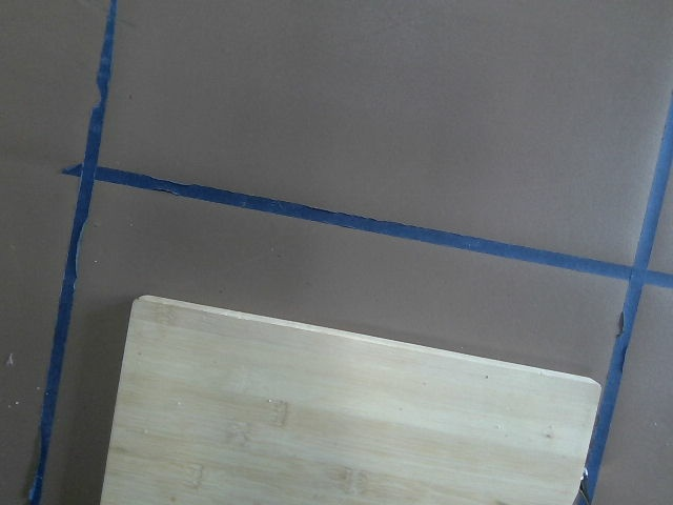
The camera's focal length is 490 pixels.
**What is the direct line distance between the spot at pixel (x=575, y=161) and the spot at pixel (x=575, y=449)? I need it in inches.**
8.1 in or so.

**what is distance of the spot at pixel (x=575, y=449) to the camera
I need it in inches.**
That's 13.7 in.

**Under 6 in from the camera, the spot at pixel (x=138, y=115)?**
nope

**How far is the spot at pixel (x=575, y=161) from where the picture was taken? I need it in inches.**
It's 13.8 in away.

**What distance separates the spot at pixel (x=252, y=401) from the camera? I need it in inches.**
13.6 in from the camera.

